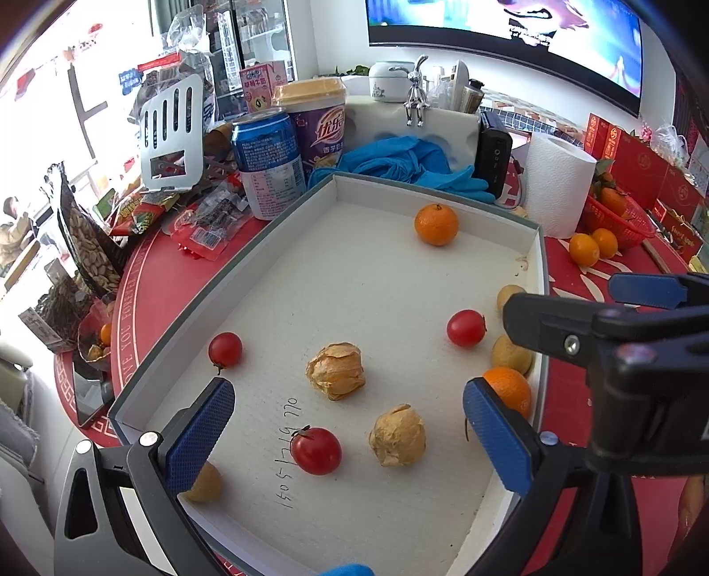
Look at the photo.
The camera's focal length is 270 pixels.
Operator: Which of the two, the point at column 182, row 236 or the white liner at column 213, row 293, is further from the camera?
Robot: The point at column 182, row 236.
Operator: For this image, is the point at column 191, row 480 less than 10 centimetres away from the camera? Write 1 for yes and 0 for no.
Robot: 1
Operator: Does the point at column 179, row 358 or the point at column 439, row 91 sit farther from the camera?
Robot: The point at column 439, row 91.
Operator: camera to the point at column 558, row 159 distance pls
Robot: About 16.9 centimetres.
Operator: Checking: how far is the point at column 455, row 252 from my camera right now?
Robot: About 21.2 centimetres.
